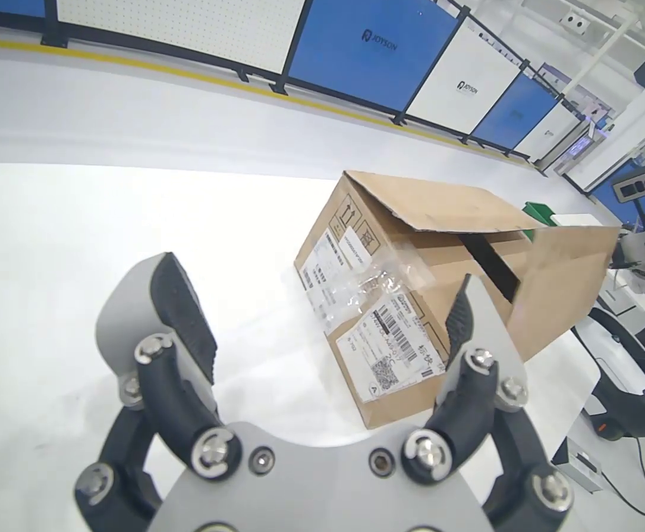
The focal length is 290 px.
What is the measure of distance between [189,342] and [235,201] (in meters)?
0.383

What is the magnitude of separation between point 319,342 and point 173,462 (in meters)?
0.188

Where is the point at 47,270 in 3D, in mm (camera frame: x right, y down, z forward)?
(-275, 5, 269)

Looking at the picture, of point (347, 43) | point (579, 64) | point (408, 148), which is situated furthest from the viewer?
point (579, 64)

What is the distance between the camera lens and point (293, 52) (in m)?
2.150

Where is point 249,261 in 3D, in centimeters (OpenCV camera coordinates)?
(-9.8, -0.7, 38.5)

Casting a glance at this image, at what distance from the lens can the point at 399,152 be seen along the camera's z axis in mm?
2736

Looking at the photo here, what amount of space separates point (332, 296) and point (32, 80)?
1989 millimetres

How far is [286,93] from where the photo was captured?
238.4cm

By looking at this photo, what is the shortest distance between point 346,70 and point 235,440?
3001 mm

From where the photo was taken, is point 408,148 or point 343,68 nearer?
point 343,68

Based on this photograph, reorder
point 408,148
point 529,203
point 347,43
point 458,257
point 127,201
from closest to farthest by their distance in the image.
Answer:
1. point 458,257
2. point 127,201
3. point 529,203
4. point 347,43
5. point 408,148

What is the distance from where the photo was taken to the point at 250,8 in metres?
1.796

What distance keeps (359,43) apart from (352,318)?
2792 mm

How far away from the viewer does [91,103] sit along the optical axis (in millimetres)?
1359

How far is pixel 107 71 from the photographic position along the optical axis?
1.550 metres

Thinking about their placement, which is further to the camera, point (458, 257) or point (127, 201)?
point (127, 201)

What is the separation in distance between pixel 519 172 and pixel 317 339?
5.369m

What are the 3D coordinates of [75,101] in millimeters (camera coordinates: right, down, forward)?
(-1233, -818, 1314)

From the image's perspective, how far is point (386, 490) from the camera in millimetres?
54

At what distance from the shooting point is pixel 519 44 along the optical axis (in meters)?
4.776

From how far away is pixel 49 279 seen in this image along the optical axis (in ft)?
0.868

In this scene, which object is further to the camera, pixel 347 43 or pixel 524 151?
pixel 524 151
